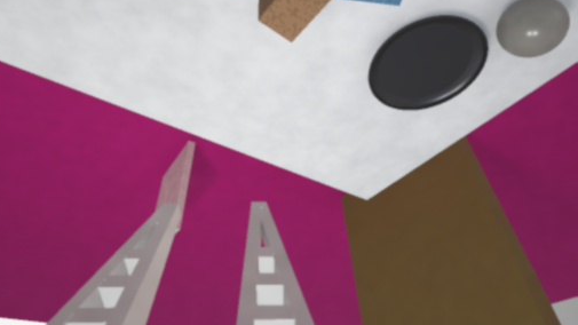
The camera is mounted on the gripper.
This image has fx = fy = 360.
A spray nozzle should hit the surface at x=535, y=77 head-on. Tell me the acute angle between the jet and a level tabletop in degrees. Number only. 90
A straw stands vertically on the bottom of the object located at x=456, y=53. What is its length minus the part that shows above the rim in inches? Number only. 0.4
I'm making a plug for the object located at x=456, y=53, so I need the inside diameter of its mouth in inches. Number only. 5.6
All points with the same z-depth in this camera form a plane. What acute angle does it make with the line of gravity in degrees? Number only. 38
